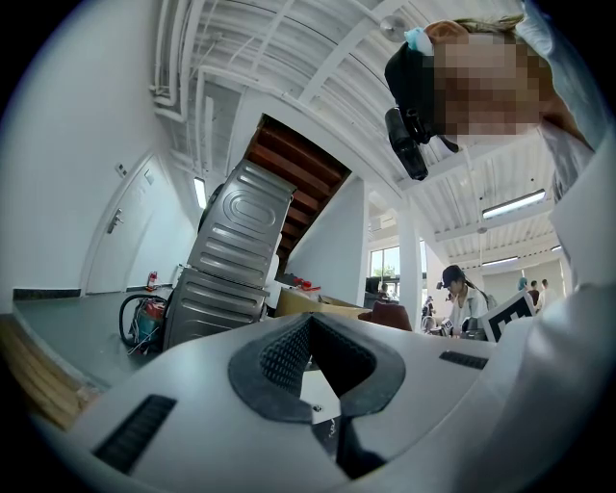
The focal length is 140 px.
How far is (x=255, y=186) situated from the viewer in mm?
967

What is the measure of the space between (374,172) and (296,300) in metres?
1.668

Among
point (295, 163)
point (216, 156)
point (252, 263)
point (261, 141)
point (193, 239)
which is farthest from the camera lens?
point (193, 239)

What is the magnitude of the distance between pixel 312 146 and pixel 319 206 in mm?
839

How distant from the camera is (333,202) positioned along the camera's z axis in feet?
7.206

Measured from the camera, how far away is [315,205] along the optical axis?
2.106 m

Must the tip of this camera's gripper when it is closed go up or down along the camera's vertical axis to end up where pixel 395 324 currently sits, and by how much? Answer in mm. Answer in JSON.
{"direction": "down", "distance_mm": 58}

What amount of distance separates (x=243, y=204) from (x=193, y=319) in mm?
752

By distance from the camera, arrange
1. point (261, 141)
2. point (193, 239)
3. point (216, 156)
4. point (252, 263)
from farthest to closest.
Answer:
1. point (193, 239)
2. point (216, 156)
3. point (261, 141)
4. point (252, 263)

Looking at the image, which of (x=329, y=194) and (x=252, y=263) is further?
(x=329, y=194)

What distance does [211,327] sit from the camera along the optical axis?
0.649 metres

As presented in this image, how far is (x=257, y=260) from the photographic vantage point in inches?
34.78

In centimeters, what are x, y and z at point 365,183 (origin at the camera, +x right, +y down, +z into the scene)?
(72.8, -77.1, 173.9)

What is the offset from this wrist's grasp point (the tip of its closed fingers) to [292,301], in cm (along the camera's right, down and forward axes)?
(-12.8, 36.3, 86.1)

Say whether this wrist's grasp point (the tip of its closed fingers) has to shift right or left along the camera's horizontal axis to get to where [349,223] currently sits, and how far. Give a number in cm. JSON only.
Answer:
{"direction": "right", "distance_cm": 47.9}

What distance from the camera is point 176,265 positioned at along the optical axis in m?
3.498

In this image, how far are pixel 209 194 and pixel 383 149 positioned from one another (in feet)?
11.234

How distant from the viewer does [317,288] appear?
1024mm

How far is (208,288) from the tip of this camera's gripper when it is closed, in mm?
840

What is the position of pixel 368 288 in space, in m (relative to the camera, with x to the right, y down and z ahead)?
(0.713, 0.555, 1.641)

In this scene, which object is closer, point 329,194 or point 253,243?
point 253,243

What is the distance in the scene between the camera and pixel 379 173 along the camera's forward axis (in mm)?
1589

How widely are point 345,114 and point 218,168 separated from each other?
2.221 meters

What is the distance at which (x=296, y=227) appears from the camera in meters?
2.412

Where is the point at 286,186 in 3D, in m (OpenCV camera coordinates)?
(-0.183, -0.452, 1.111)

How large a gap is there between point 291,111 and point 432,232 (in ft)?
11.675

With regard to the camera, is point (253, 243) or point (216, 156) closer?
point (253, 243)
